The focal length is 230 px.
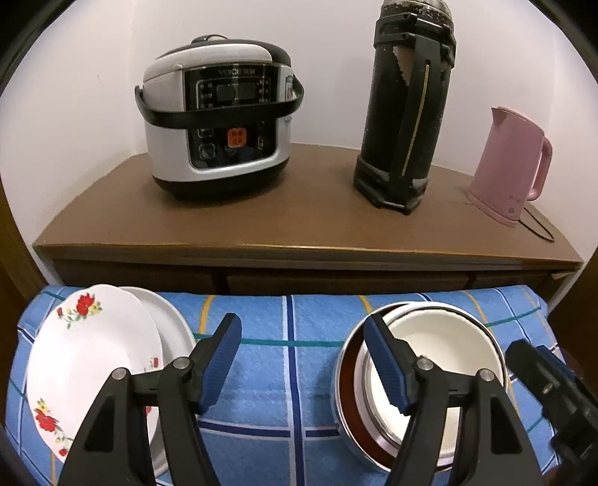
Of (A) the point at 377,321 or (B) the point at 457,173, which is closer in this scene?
(A) the point at 377,321

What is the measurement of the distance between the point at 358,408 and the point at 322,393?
0.205 ft

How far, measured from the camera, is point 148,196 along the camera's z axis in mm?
278

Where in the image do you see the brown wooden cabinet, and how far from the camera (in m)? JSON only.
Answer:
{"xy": [299, 209], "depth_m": 0.265}

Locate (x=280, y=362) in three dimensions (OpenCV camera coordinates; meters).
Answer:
(-0.016, 0.085, 0.171)

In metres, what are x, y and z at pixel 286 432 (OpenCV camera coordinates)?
(-0.010, 0.125, 0.128)

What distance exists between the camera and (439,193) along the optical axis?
1.219 ft

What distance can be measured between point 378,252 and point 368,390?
144 mm

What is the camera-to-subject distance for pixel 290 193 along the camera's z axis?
0.966ft

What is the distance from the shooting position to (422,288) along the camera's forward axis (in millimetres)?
258

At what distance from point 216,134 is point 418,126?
21.8 cm

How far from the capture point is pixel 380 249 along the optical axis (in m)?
0.221

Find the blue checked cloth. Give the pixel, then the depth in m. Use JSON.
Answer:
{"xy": [292, 336], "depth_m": 0.190}

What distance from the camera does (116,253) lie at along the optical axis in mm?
202

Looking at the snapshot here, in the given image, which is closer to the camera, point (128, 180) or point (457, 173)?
point (128, 180)

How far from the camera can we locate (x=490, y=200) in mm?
326

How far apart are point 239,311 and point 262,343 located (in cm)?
4.0

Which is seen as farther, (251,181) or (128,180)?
(128,180)

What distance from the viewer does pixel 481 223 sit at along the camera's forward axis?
0.304 metres
